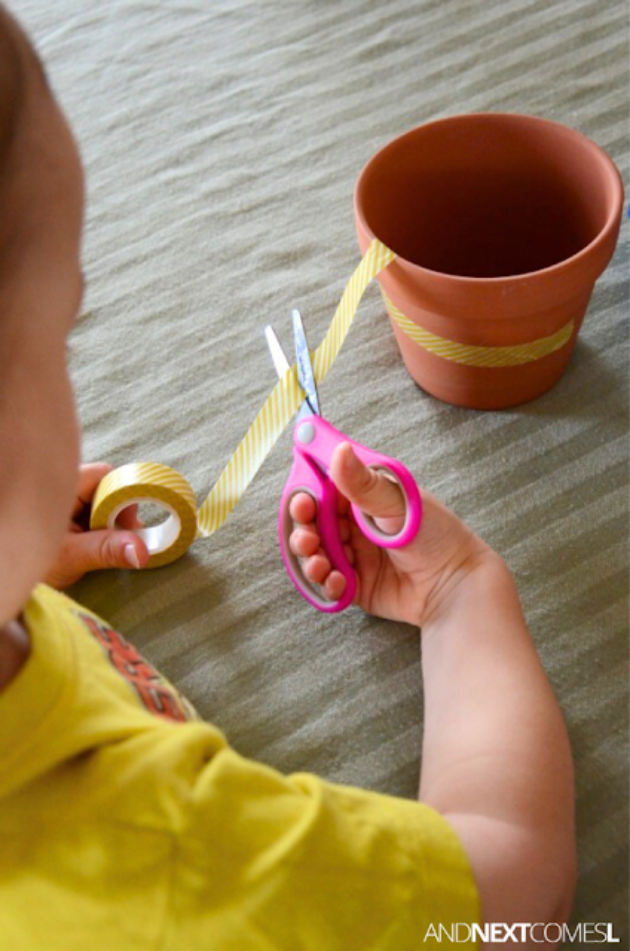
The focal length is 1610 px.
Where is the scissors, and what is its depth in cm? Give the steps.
Position in the image: (321, 483)
Edges: (291, 314), (351, 602)
Apparent size = √((351 - 291)² + (602 - 314)²) = 294 px
Actual size ≈ 12.9 cm
Distance = focal length × actual size / apparent size = 1610 × 12.9 / 294 = 70.6 cm
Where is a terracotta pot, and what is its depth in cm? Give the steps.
Position in the image: (489, 250)
Edges: (483, 407), (495, 113)
Apparent size = √((495 - 483)² + (407 - 113)²) = 294 px
Actual size ≈ 14.2 cm
Distance = focal length × actual size / apparent size = 1610 × 14.2 / 294 = 77.8 cm
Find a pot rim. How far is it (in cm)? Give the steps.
Position in the image: (526, 121)
Edges: (357, 189), (621, 204)
Apparent size = √((621 - 357)² + (204 - 189)²) = 264 px
Actual size ≈ 11.9 cm
Distance = focal length × actual size / apparent size = 1610 × 11.9 / 264 = 72.6 cm
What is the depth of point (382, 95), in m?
0.965
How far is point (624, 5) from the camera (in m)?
0.984
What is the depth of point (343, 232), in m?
0.886
